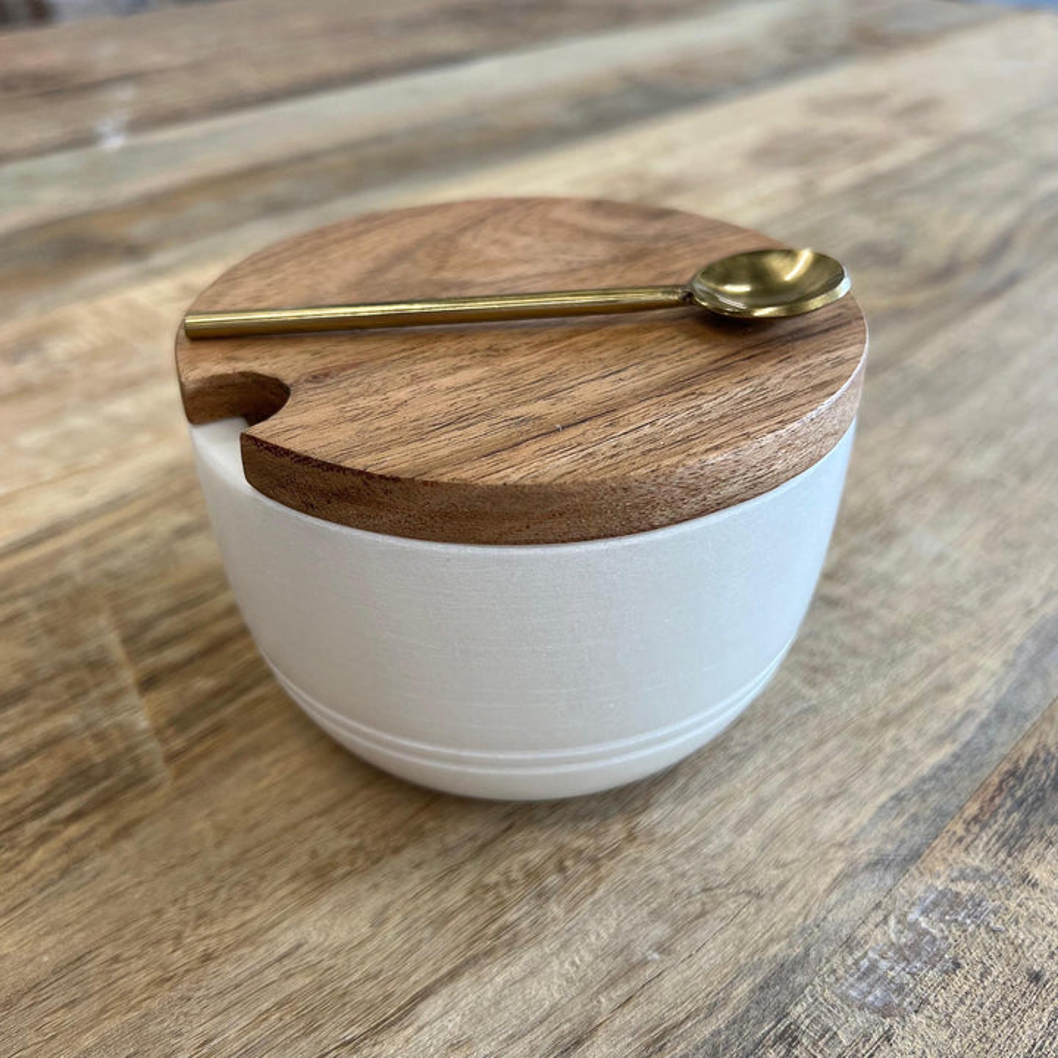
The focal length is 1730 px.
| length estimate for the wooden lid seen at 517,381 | 4 inches |
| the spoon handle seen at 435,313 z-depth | 11 inches |
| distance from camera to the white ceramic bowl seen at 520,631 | 10 inches |
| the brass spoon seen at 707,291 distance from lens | 11 inches |
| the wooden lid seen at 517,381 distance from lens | 10 inches |
